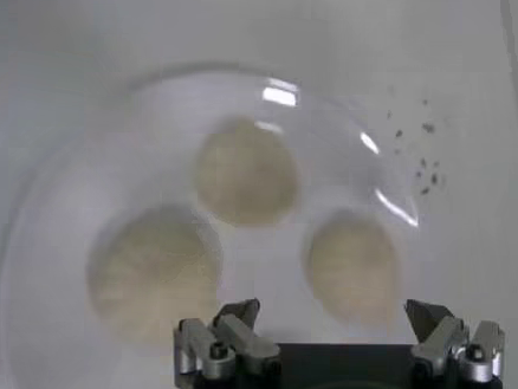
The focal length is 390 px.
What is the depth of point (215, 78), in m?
0.30
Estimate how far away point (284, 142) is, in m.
0.33
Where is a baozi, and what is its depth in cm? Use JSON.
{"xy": [353, 268], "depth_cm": 34.9}
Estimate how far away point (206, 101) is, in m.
0.30
